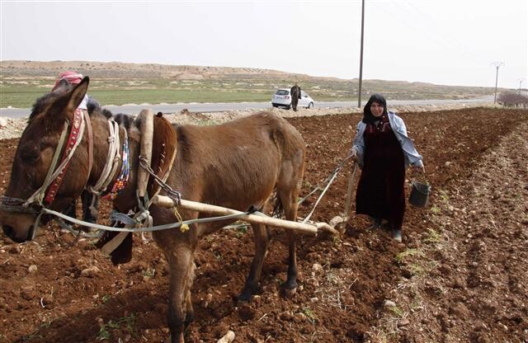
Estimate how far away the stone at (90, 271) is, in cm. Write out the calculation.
Edges: (81, 275), (99, 268)
Physical span ≈ 21.7 cm
Span in the image = √((99 - 81)² + (275 - 268)²) = 19 px
Focal length ≈ 440 px
Depth = focal length × physical span / span in the image = 440 × 21.7 / 19 = 502.5 cm
